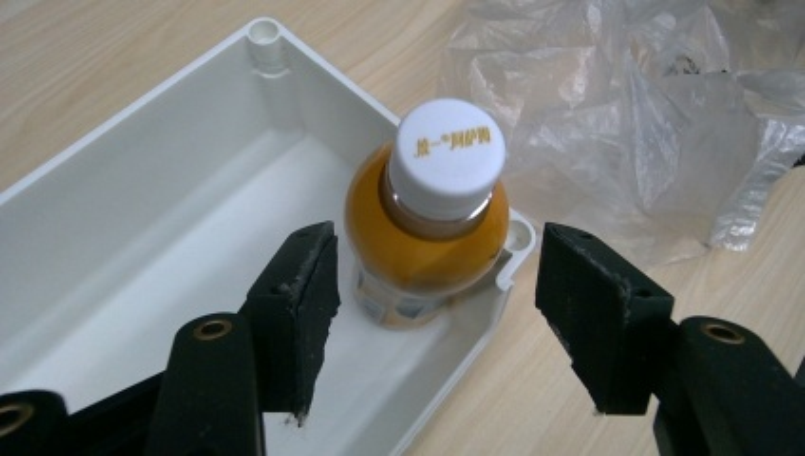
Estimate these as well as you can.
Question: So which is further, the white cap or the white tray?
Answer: white tray

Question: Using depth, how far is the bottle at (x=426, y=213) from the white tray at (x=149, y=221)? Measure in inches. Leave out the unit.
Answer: 8.6

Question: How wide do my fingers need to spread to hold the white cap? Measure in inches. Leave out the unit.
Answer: 1.1

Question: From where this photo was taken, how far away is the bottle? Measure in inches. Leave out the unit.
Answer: 4.4

